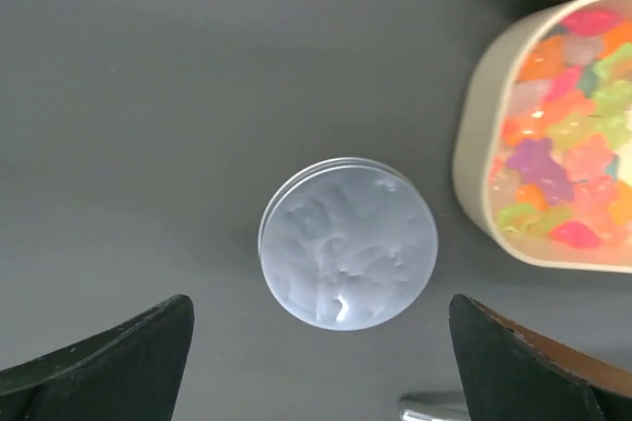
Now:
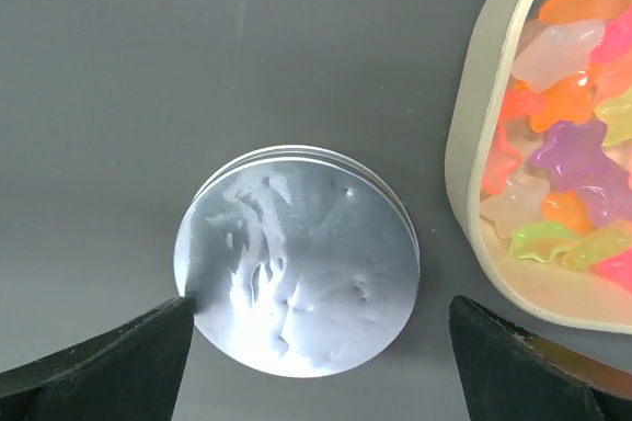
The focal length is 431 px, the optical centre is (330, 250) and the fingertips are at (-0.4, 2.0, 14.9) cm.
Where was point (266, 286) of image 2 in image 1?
[327, 261]
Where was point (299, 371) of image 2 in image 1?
[351, 325]
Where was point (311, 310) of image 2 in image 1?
[359, 277]
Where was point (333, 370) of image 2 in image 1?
[376, 321]
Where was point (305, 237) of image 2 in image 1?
[355, 222]
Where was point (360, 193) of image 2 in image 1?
[395, 187]
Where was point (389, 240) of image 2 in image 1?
[415, 221]
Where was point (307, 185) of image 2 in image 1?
[357, 184]
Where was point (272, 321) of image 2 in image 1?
[331, 288]
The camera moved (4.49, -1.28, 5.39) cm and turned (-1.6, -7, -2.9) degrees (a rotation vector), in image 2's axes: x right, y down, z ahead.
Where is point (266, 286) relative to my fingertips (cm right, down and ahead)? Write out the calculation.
Same point in image 1: (327, 261)
Lens distortion: small
With the camera's turn undone = (327, 261) rotated by (1.6, 7, 2.9) degrees = (380, 250)
Shift in x = 380 - 266 = 114 px
Pixels from centre = 380 - 330 = 50 px
Depth = (focal length * move right - pixels from centre * move ahead) / shift = (431 * 4.49 - 50 * 5.39) / 114 = (1935.19 - 269.5) / 114 = 1665.69 / 114 = 14.6 cm
Right of the camera = (x - centre x) * depth / focal length = (266 - 330) * 14.6 / 431 = -2.2 cm
Down from the camera = (y - centre y) * depth / focal length = (286 - 250) * 14.6 / 431 = 1.2 cm
From the fingertips = (right, down, depth) - fingertips = (-2.2, 1.2, 14.6) - (-0.4, 2.0, 14.9) = (-1.8, -0.8, -0.3) cm
Is that point where the fingertips would close? yes
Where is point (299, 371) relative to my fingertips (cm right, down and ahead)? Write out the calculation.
Same point in image 1: (351, 325)
Lens distortion: small
With the camera's turn undone = (351, 325) rotated by (1.6, 7, 2.9) degrees = (401, 316)
Shift in x = 401 - 299 = 102 px
Pixels from centre = 401 - 330 = 71 px
Depth = (focal length * move right - pixels from centre * move ahead) / shift = (431 * 4.49 - 71 * 5.39) / 102 = (1935.19 - 382.69) / 102 = 1552.5 / 102 = 15.2 cm
Right of the camera = (x - centre x) * depth / focal length = (299 - 330) * 15.2 / 431 = -1.1 cm
Down from the camera = (y - centre y) * depth / focal length = (371 - 250) * 15.2 / 431 = 4.3 cm
From the fingertips = (right, down, depth) - fingertips = (-1.1, 4.3, 15.2) - (-0.4, 2.0, 14.9) = (-0.7, 2.3, 0.3) cm
Is that point where the fingertips would close? maybe
